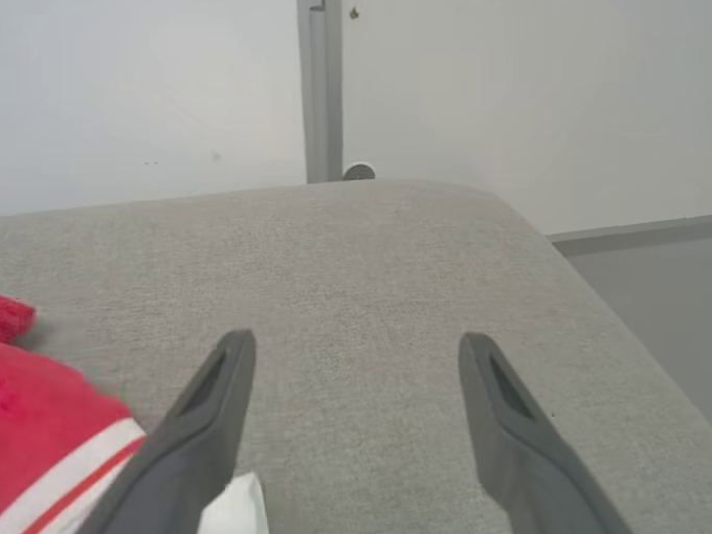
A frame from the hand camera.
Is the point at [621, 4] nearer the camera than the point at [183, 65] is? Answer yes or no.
no
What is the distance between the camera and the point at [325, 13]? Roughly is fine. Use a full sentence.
In camera coordinates, the point at [325, 13] has a depth of 523 mm.
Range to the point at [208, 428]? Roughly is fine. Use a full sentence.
In camera coordinates, the point at [208, 428] has a depth of 82 mm.
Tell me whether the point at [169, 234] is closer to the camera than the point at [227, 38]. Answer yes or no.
yes
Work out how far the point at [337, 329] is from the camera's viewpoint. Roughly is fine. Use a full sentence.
From where the picture was taken, the point at [337, 329] is about 283 mm away.
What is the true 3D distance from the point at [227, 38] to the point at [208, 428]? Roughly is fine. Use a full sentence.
The distance separating the point at [227, 38] and the point at [208, 428] is roughly 476 mm.
